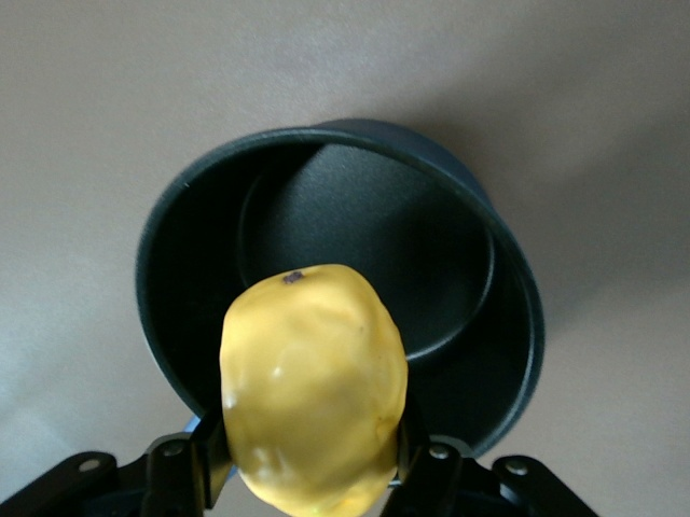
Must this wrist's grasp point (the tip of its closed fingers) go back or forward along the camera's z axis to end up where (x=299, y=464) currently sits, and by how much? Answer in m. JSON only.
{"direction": "back", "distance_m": 0.050}

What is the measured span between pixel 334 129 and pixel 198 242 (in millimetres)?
94

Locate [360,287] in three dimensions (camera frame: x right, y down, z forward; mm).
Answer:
(4, 8, 127)

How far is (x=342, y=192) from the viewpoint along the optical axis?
0.213 m

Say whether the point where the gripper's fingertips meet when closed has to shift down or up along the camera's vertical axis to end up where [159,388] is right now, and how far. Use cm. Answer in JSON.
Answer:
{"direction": "down", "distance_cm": 4.5}

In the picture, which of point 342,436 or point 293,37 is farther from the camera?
point 293,37

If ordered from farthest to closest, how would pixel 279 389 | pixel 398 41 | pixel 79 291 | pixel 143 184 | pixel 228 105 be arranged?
1. pixel 79 291
2. pixel 143 184
3. pixel 228 105
4. pixel 398 41
5. pixel 279 389

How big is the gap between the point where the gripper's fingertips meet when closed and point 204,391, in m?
0.058

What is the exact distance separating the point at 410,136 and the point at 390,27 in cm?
5.6

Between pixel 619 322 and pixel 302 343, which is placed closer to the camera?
pixel 302 343

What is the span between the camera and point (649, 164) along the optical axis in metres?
0.196

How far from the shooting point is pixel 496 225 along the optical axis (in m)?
0.135

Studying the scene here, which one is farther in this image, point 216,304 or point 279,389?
point 216,304

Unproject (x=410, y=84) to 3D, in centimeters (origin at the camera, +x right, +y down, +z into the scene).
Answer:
(3.1, -8.7, 20.5)

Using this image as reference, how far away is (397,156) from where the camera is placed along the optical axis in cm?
14.1

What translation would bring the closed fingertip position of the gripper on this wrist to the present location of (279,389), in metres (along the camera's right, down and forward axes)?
(-0.008, -0.024, -0.050)

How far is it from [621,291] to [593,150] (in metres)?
0.080

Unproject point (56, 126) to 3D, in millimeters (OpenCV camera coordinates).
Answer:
(-183, -84, 260)

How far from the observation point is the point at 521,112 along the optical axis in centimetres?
20.0

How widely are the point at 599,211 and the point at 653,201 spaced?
0.024 m

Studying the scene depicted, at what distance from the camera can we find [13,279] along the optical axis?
32.3 centimetres

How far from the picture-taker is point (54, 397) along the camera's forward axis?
0.374 metres

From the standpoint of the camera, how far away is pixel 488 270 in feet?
0.698

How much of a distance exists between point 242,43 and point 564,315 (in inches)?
9.06

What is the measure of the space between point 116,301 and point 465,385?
0.254 meters

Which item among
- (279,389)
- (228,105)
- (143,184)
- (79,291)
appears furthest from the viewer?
(79,291)

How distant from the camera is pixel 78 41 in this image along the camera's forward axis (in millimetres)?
234
